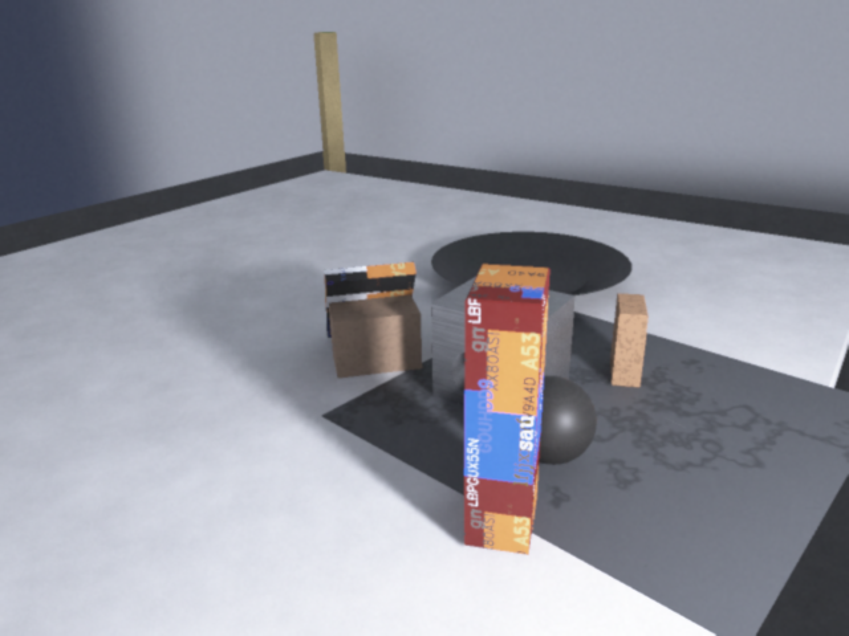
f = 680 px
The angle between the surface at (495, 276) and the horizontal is 0°.
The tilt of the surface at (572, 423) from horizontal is 64°.
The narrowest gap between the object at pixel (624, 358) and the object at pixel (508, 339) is 15.5 centimeters.
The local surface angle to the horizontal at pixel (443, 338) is 90°.
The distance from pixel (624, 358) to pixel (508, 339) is 23.3 centimeters.
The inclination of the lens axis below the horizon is 24°.
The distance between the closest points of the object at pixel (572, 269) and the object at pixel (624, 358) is 9.0 centimeters.
